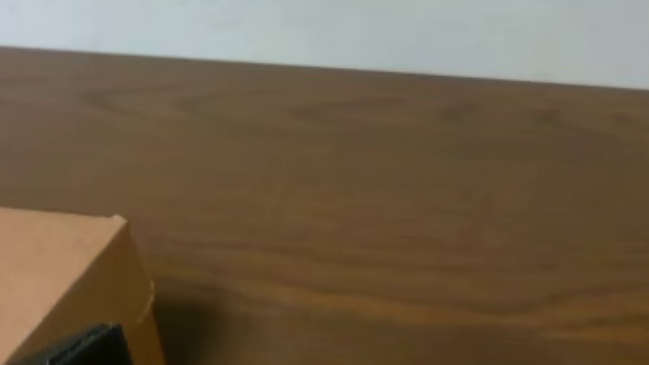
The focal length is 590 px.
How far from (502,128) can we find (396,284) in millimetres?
222

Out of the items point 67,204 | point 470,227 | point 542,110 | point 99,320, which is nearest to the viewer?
point 99,320

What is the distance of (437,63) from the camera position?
57.7 centimetres

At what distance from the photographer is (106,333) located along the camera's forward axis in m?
0.10

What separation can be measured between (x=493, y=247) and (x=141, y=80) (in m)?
0.39

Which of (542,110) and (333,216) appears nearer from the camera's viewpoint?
(333,216)

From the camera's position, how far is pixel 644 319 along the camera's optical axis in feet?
1.03

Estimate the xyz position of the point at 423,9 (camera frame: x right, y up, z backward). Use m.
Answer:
(0.096, 0.167, -0.549)

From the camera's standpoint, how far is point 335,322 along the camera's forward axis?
327mm

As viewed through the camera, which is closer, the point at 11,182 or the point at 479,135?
the point at 11,182

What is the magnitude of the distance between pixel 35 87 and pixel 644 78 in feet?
1.96

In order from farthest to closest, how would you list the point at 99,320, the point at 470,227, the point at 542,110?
the point at 542,110 → the point at 470,227 → the point at 99,320

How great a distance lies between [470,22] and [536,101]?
101 millimetres

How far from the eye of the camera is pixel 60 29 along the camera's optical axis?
25.33 inches

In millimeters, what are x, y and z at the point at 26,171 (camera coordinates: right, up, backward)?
(-217, 9, -464)

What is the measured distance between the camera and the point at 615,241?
369 mm

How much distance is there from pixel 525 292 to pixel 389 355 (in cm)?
9.4

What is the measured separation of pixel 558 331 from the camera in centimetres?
31.1

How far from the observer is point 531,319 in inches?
12.57

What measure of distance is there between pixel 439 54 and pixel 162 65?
0.28 m

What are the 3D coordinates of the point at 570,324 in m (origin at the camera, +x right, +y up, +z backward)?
(0.138, -0.080, -0.315)

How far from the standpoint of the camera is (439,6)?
0.54 metres

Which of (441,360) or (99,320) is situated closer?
(99,320)
